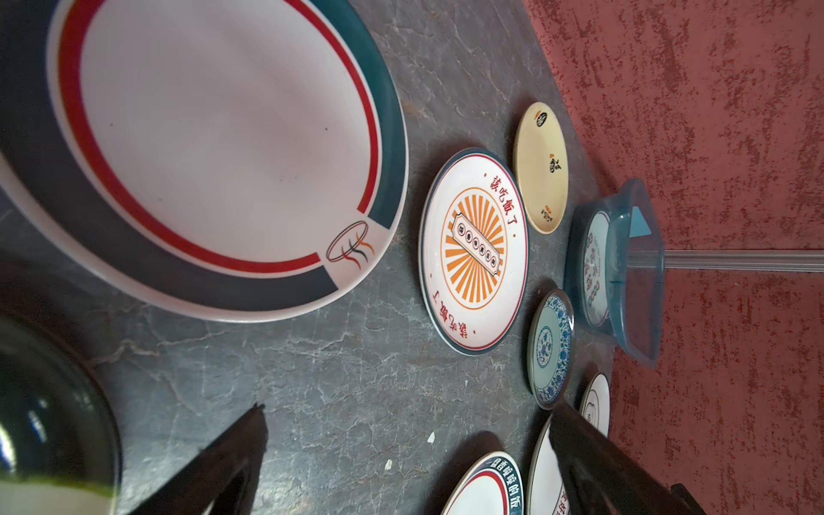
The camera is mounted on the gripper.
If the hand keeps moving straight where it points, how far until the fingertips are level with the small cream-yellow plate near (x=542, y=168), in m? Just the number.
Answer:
0.344
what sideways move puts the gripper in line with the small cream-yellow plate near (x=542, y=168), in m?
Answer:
0.189 to the right
